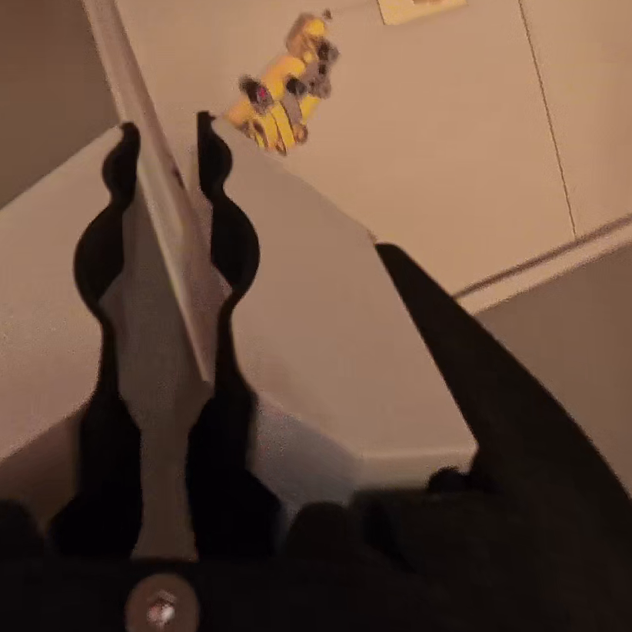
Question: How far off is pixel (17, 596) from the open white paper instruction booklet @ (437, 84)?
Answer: Approx. 19.9 centimeters.

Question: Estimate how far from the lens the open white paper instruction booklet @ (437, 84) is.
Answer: Approx. 21.1 centimeters.

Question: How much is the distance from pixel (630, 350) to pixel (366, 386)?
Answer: Approx. 22.1 centimeters.

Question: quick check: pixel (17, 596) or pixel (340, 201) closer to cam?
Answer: Pixel (17, 596).

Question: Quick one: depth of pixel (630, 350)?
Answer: Approx. 27.3 centimeters.

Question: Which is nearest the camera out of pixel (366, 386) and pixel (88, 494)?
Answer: Pixel (366, 386).

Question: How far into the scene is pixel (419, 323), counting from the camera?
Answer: Approx. 8.9 centimeters.

